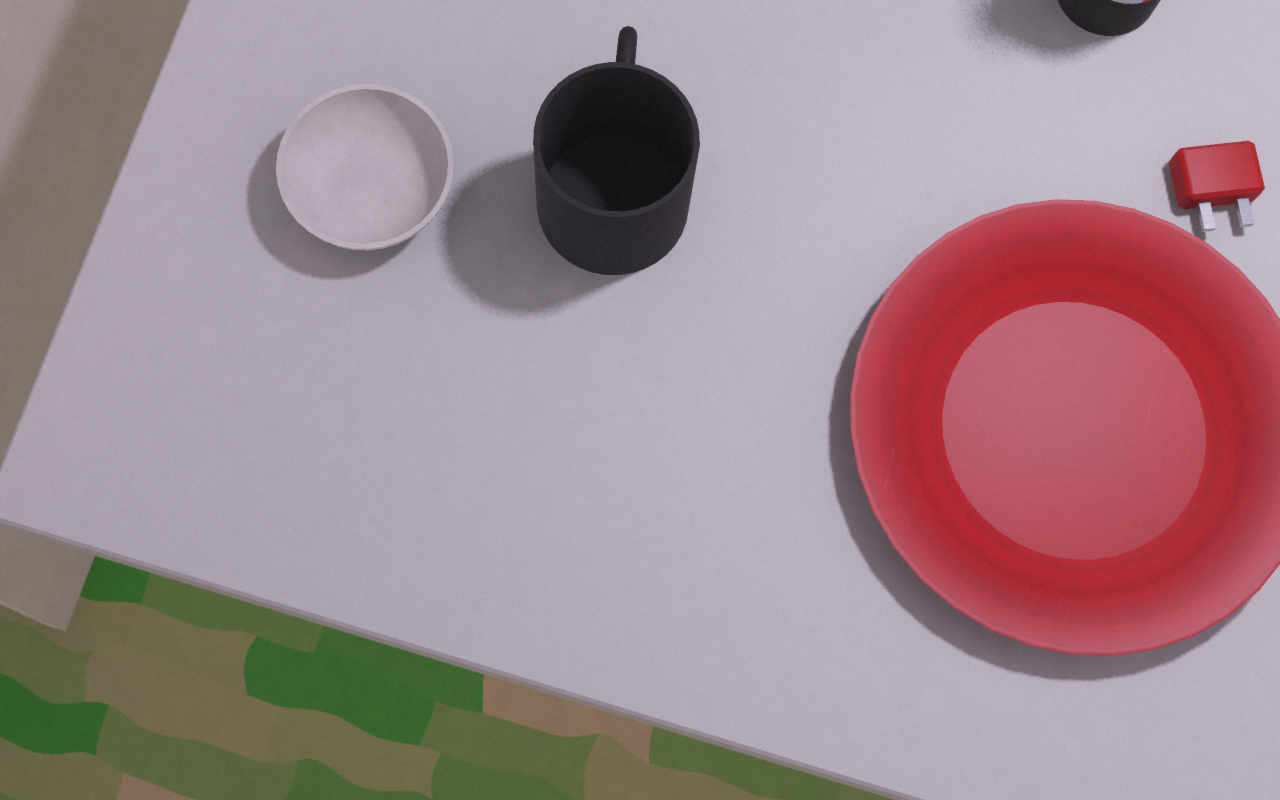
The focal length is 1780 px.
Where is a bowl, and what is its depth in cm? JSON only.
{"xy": [365, 166], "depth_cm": 98.9}
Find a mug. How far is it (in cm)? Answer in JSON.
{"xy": [615, 164], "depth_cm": 99.5}
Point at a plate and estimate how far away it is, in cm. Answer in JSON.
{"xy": [1075, 426], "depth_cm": 96.5}
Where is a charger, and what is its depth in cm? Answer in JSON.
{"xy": [1217, 179], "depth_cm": 98.8}
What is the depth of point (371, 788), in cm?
168.3
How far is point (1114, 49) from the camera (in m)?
1.03
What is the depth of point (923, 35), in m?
1.03
